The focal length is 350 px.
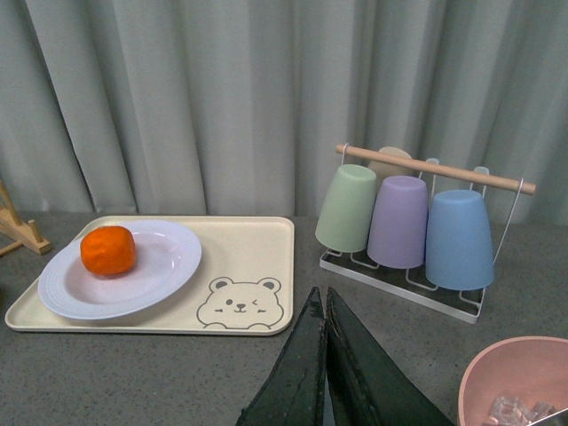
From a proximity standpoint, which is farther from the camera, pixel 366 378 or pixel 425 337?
pixel 425 337

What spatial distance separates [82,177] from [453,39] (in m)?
0.71

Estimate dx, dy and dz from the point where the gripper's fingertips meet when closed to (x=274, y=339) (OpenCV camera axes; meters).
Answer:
(-0.020, 0.128, 0.334)

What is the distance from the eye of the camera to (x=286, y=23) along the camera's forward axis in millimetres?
532

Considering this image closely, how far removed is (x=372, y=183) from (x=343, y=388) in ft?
1.32

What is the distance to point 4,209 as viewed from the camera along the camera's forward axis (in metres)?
0.62

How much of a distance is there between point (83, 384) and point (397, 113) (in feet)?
1.94

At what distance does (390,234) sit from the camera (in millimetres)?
448

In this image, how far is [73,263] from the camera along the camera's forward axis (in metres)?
0.53

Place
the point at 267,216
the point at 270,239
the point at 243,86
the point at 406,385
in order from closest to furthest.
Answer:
the point at 406,385 < the point at 243,86 < the point at 270,239 < the point at 267,216

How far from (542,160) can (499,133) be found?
0.08m

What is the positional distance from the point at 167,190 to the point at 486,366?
1.863ft

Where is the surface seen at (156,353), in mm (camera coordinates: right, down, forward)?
(-152, 162, 418)

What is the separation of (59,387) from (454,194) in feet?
1.62

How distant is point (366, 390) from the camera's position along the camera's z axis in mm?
64

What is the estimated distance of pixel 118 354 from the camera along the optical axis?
417 millimetres

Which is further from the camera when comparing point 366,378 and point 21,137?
point 21,137

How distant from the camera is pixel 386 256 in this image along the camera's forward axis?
1.507 feet

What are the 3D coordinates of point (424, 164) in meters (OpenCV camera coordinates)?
(0.181, -0.068, 0.455)

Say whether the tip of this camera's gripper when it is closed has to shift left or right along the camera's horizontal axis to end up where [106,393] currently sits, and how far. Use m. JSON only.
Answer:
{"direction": "left", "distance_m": 0.198}

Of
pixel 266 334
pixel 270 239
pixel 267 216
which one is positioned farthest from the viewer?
pixel 267 216

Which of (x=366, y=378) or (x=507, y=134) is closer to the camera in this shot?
(x=366, y=378)

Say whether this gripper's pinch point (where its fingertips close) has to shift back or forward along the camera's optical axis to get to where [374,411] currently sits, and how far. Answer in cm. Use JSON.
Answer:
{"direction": "back", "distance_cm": 4.0}

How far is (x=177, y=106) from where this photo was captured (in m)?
0.58

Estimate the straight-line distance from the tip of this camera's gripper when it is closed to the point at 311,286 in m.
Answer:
0.43

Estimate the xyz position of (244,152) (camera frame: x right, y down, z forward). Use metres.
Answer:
(-0.071, -0.116, 0.625)

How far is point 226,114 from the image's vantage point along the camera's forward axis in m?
0.59
